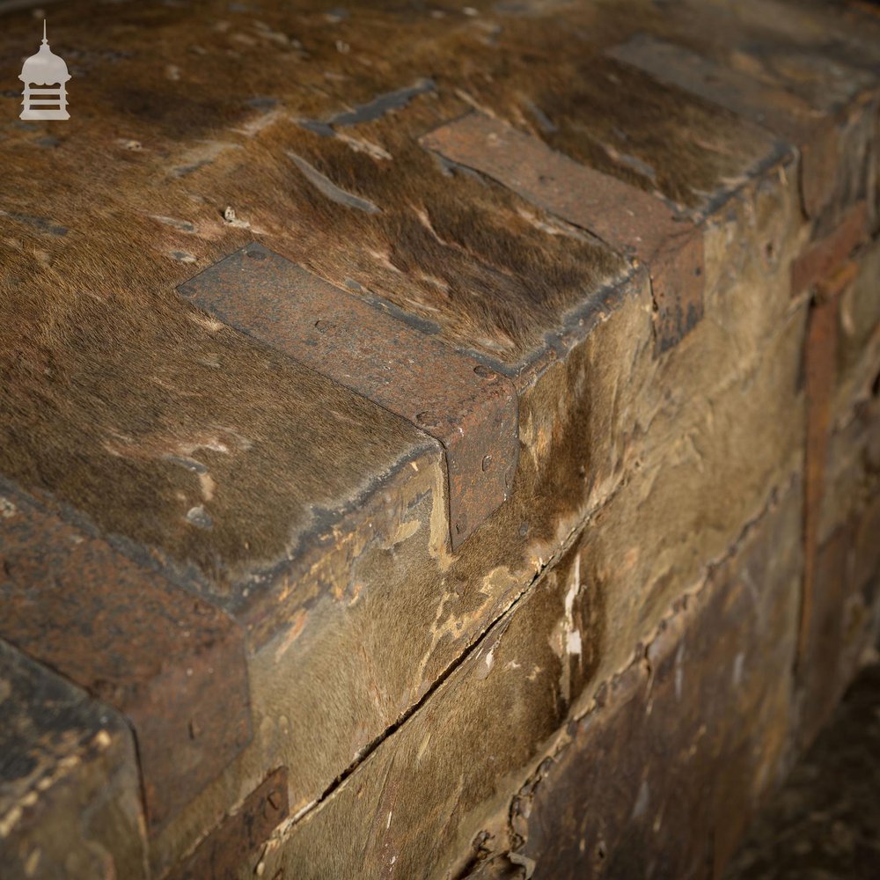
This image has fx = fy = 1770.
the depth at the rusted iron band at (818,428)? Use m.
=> 0.879
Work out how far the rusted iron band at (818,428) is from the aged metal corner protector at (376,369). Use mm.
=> 342
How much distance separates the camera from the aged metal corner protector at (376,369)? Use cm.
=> 61.0
